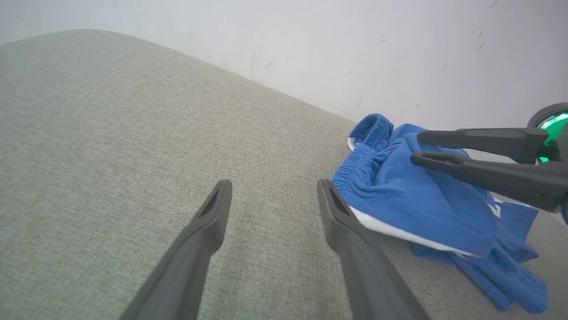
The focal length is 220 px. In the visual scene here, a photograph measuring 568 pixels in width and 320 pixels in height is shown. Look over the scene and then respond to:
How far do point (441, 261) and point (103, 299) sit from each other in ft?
0.801

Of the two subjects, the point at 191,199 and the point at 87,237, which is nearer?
the point at 87,237

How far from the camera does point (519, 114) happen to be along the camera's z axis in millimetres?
471

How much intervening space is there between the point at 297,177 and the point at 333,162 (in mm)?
59

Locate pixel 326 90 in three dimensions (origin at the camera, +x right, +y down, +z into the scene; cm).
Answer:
(10.4, -15.2, 50.6)

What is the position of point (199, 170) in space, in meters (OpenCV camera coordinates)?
(-0.065, 0.011, 0.175)

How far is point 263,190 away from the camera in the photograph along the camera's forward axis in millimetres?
180

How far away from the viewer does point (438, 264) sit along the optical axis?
185mm

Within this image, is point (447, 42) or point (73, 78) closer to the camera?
point (73, 78)

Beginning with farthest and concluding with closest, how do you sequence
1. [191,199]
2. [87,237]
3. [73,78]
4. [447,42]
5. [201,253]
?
[447,42] → [73,78] → [191,199] → [87,237] → [201,253]

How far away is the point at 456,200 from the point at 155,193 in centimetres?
21.5

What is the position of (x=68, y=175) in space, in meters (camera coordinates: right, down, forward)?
(-0.141, 0.012, 0.141)

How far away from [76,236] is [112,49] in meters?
0.278

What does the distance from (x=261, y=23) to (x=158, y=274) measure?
1.587 ft

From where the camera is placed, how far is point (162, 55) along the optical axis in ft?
1.061

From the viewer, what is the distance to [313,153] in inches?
9.55

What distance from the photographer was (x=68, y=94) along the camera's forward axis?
0.193 m

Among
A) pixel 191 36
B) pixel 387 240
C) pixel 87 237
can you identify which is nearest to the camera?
pixel 87 237

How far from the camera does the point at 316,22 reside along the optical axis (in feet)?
1.392

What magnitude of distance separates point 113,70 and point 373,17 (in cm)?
43.1

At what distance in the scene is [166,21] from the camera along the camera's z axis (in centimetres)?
45.9

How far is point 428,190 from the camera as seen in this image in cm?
15.5

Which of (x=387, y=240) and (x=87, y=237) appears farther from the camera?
(x=387, y=240)
